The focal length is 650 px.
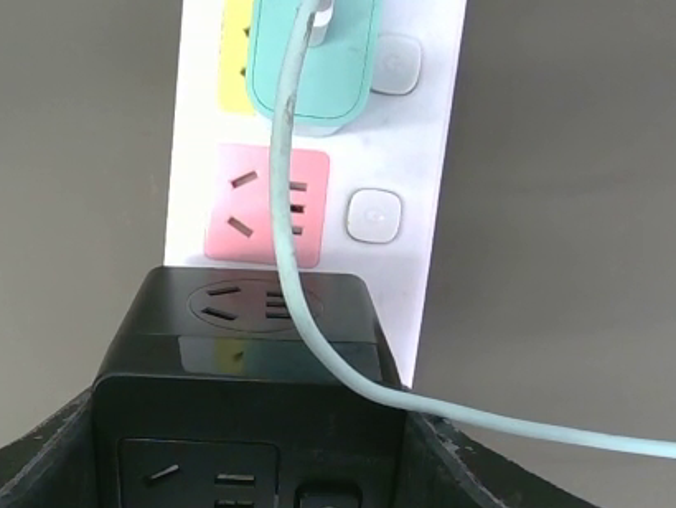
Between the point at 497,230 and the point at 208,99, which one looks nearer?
the point at 208,99

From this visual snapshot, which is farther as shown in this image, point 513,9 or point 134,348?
point 513,9

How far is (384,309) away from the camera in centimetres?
19.2

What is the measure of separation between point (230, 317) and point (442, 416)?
0.163 feet

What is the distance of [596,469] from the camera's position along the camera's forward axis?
0.235 meters

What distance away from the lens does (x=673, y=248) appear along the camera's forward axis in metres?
0.229

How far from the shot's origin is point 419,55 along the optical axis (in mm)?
185

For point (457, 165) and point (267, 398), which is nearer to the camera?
point (267, 398)

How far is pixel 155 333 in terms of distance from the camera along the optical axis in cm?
12.9

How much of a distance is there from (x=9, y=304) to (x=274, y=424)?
0.454ft

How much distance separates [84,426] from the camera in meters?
0.111

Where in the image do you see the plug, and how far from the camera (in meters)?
(234, 472), 0.118 meters

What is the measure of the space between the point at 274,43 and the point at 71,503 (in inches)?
3.92

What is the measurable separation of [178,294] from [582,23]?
0.510 ft

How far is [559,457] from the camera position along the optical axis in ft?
0.765

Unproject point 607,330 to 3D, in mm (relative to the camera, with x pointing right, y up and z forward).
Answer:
(92, -27, 230)

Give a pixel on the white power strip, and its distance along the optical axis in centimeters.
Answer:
(434,159), 18.9 centimeters

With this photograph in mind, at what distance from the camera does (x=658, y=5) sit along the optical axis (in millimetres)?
220

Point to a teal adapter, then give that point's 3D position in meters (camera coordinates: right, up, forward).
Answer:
[312, 27], at (-0.005, 0.045, 0.133)

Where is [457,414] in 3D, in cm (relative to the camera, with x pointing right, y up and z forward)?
(2.4, -3.2, 13.0)
